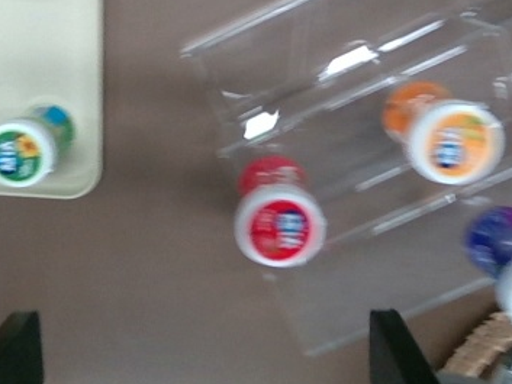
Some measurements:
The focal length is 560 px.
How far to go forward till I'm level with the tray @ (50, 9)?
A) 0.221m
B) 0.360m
B
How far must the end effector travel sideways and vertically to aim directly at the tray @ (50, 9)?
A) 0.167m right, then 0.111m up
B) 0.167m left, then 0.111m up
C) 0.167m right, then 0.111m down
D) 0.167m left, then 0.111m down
B
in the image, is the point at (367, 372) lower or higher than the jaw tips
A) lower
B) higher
A
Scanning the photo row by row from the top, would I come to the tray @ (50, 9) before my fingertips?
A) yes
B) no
A
